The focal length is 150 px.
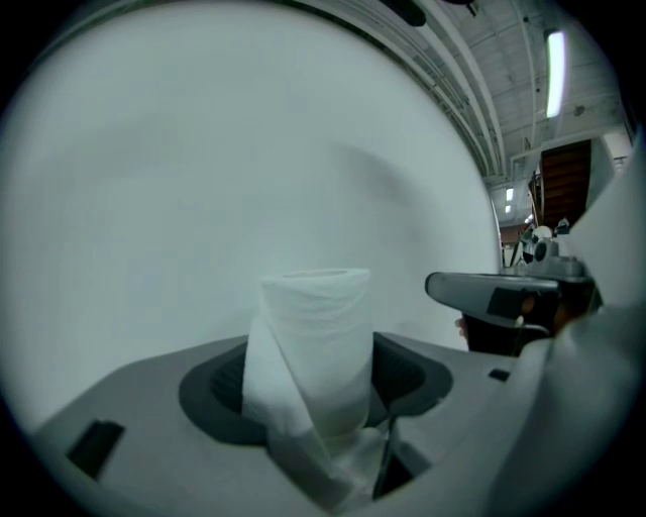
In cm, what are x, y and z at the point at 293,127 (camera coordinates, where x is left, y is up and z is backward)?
(3.6, 15.8, -14.8)

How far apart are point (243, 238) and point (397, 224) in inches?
8.42

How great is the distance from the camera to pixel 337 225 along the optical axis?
0.17 metres

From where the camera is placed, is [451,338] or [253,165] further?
[451,338]

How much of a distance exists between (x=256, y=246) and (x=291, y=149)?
0.11 meters

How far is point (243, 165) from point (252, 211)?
49mm

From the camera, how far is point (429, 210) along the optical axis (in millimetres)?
277

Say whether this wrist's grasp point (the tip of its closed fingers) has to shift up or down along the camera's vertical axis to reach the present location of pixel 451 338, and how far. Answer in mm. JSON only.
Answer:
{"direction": "down", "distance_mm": 154}

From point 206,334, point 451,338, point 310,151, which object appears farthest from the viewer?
point 451,338

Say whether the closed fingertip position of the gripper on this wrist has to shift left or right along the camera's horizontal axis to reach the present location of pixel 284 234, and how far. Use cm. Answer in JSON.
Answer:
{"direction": "left", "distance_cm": 4.4}

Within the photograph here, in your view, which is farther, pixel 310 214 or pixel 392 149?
pixel 392 149

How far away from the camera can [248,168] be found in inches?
4.90

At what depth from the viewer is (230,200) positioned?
0.382 ft

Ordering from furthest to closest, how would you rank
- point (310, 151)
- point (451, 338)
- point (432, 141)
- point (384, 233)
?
point (432, 141)
point (451, 338)
point (384, 233)
point (310, 151)

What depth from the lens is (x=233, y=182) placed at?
11.8 centimetres

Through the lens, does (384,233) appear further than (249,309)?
Yes

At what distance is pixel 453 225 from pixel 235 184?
48.4cm

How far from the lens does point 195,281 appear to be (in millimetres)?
100

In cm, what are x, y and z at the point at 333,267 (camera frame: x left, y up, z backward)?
(-1.1, -0.9, -16.0)

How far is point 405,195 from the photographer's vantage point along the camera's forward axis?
0.24 meters

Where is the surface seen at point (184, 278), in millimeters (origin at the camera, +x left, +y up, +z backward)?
(110, -15, -96)

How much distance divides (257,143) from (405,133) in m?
0.37

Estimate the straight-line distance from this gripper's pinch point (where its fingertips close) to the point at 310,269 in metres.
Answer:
0.06

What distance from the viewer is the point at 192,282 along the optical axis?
0.10 metres

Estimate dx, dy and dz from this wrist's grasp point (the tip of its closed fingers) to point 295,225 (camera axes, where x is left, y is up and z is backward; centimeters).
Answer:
(3.5, 8.6, -3.4)

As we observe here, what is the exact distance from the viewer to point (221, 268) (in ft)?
0.36

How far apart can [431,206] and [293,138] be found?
30.6 cm
